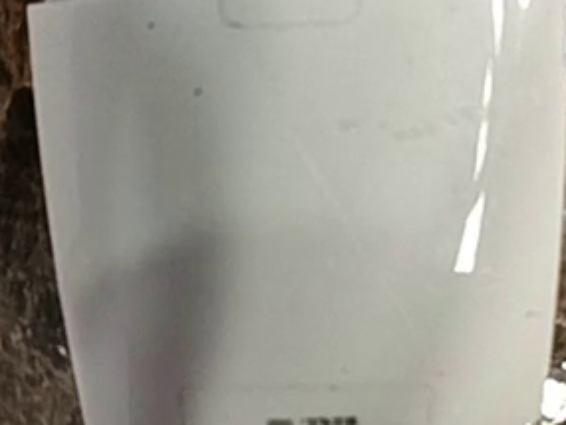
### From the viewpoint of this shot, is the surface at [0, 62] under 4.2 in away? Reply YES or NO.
YES.

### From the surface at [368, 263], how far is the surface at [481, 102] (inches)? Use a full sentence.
The vector from the surface at [368, 263] to the surface at [481, 102] has a length of 0.8 in.

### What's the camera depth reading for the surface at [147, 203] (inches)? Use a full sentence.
Relative to the camera, the surface at [147, 203] sits at a depth of 2.7 in.

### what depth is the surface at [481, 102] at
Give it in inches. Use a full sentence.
In this image, the depth of the surface at [481, 102] is roughly 2.4 in.

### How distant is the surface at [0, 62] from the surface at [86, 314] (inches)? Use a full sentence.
The direct distance between the surface at [86, 314] and the surface at [0, 62] works out to 1.4 in.

